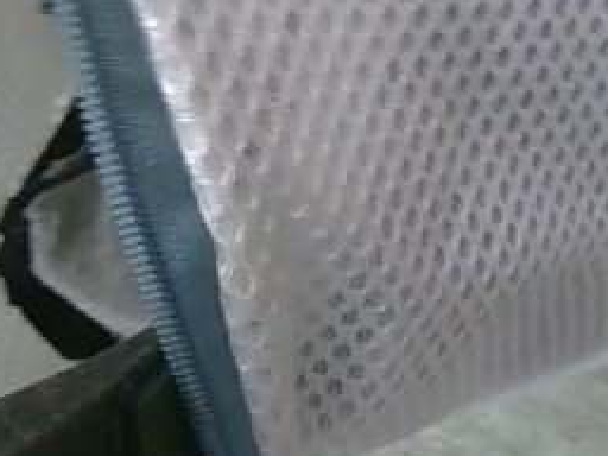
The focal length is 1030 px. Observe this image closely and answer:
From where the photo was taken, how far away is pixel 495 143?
129 millimetres

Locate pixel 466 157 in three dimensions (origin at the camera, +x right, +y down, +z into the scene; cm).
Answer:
(2.0, -0.9, 12.7)

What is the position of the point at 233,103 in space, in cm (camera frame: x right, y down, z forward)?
(-0.6, -1.2, 10.4)

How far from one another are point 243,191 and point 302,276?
1.3cm

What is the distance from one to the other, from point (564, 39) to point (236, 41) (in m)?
0.050

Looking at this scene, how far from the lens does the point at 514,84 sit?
12.9cm

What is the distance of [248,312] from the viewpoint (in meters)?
0.109

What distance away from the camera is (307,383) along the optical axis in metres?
0.120

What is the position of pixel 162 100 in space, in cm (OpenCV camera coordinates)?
(-1.2, -1.2, 10.0)

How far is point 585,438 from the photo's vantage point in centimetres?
26.7

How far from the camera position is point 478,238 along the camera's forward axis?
13.1 centimetres

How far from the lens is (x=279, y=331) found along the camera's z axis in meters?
0.113

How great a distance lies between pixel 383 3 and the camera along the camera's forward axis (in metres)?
0.114

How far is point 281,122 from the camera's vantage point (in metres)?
0.108
